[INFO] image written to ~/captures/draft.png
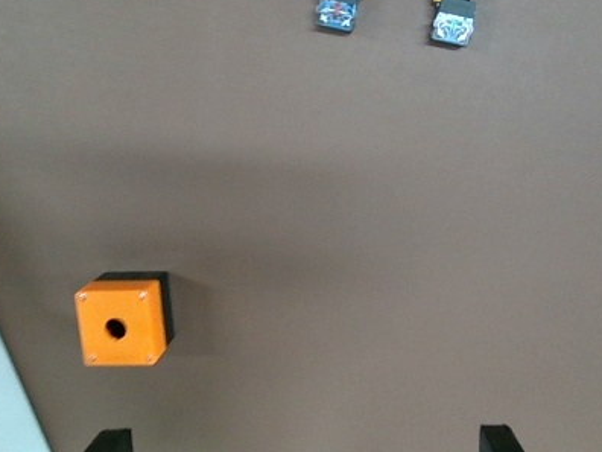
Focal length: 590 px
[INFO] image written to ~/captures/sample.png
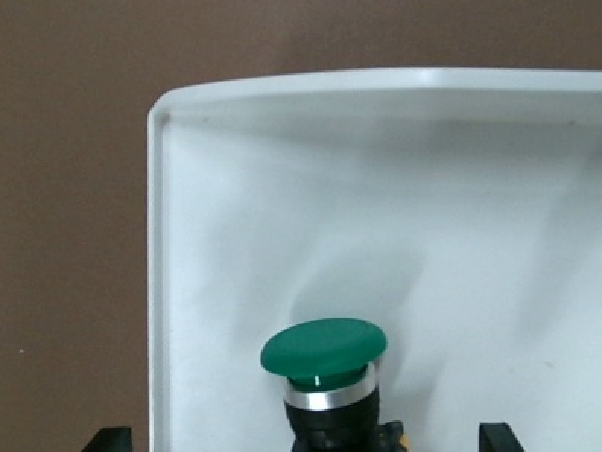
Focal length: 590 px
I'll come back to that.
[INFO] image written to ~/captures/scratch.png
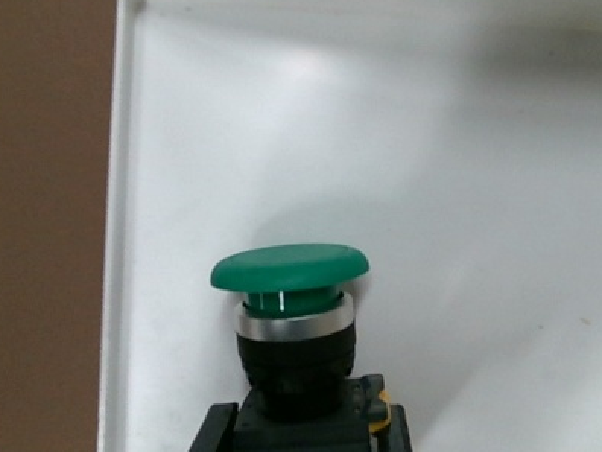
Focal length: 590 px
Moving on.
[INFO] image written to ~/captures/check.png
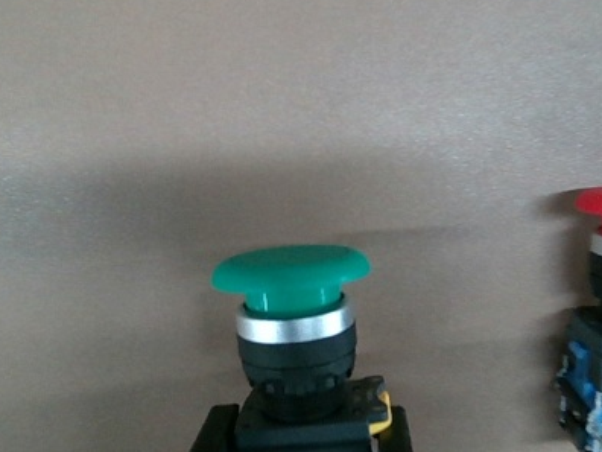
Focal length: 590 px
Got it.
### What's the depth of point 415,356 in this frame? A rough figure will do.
0.18 meters

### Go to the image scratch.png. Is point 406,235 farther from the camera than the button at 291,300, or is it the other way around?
Point 406,235

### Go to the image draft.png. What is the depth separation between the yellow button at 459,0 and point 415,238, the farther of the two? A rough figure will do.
0.08 meters

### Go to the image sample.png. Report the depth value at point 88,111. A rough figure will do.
0.29 meters

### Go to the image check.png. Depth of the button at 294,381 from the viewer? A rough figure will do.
0.14 meters

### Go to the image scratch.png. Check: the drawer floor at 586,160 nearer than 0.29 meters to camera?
Yes

